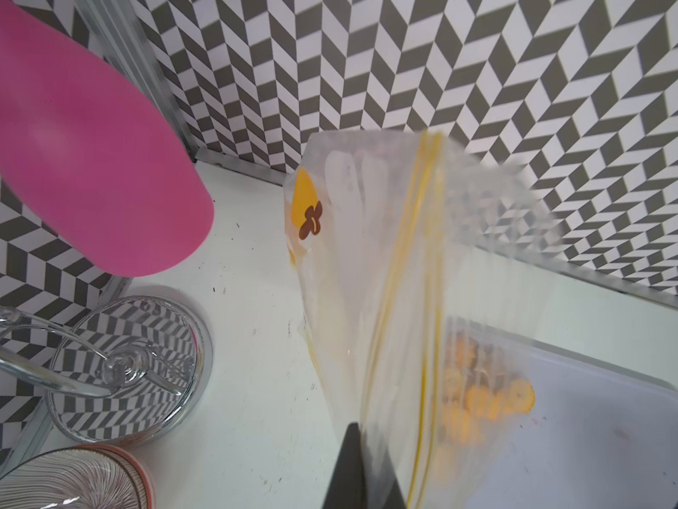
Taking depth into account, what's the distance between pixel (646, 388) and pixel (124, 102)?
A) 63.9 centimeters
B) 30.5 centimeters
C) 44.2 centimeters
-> A
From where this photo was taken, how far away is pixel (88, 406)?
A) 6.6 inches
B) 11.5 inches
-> B
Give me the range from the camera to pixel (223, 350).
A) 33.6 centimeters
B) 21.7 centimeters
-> A
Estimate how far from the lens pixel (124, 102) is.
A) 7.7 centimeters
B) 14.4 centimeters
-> B
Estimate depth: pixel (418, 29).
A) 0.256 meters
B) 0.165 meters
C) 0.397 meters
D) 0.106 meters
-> A
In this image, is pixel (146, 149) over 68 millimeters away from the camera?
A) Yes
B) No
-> A
